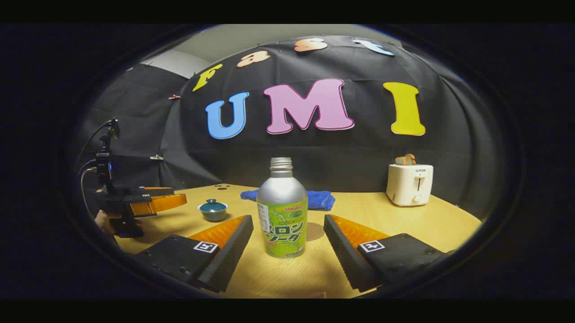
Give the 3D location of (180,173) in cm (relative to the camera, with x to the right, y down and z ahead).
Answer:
(-63.2, 0.7, 60.0)

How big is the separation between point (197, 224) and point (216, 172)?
542mm

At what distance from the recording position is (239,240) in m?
0.098

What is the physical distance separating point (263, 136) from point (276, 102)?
0.196 m

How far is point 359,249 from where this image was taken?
6.8 centimetres

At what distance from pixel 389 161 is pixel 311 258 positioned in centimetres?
54.6

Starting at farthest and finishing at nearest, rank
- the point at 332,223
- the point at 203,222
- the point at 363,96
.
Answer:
the point at 363,96 → the point at 203,222 → the point at 332,223

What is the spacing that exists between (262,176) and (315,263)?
0.551 m

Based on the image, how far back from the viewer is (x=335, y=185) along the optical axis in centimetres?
57.0

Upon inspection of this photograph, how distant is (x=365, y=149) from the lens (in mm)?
487

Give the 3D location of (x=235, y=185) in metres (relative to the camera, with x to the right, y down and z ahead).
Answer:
(-0.310, 0.091, 0.757)

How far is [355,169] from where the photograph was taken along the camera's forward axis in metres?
0.523

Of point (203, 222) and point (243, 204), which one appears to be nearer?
point (203, 222)

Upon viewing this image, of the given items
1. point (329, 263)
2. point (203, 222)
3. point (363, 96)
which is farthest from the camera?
point (363, 96)

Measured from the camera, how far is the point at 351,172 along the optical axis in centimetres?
53.1

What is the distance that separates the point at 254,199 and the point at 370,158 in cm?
51.1

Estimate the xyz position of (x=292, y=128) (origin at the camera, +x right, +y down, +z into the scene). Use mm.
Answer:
(21, -212, 554)

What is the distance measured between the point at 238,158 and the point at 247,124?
20.3cm

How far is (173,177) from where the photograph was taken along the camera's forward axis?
57.3 centimetres

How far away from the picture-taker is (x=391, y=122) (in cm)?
41.5

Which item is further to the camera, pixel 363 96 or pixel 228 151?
pixel 228 151

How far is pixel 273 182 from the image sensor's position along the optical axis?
6.92 inches

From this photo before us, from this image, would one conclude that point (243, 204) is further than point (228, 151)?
No
